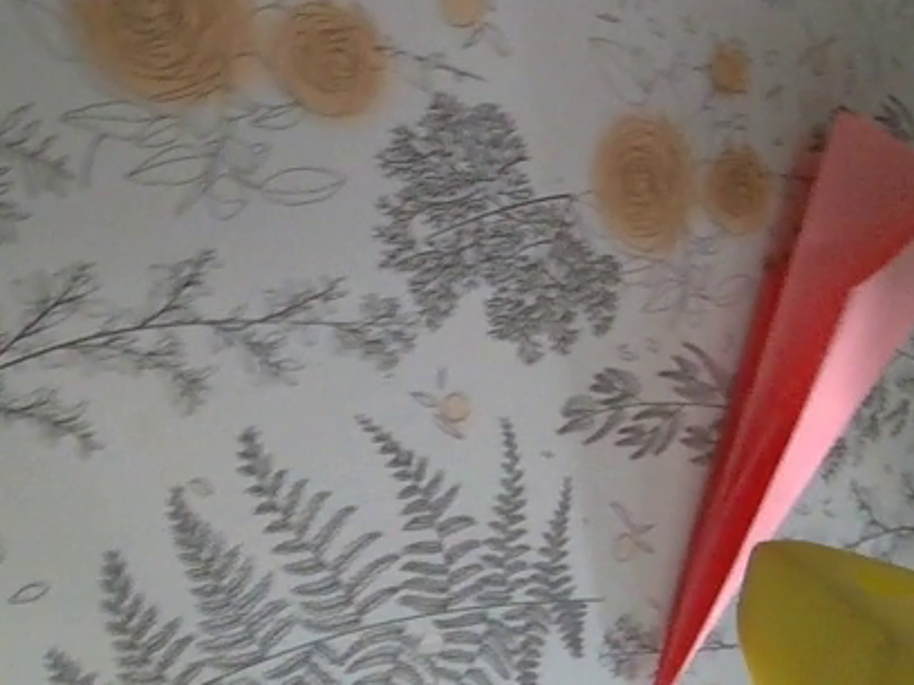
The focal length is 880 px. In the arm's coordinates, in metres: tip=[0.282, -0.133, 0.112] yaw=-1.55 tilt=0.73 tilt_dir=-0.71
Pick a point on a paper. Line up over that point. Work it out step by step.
Paper: pixel (885, 229)
Going straight down, the gripper lands at: (114, 474)
Error right in the image ≈ 0.250 m
Error up in the image ≈ 0.059 m
Image right, in the arm's axes = (cos(yaw), sin(yaw)) = (cos(-1.55), sin(-1.55)) = (0.021, -1.000)
Image up, in the arm's axes = (-sin(yaw), cos(yaw)) = (1.000, 0.021)
Move = error right × image right + error up × image up = 0.250 × (0.021, -1.000) + 0.059 × (1.000, 0.021) = (0.064, -0.249) m
Target = tip + move = (0.282, -0.133) + (0.064, -0.249) = (0.346, -0.382) m
Distance to move = √(0.064² + (-0.249)²) = 0.257 m
Lined up before moving (within 0.02 m)? 0.257 ≥ 0.02, so no
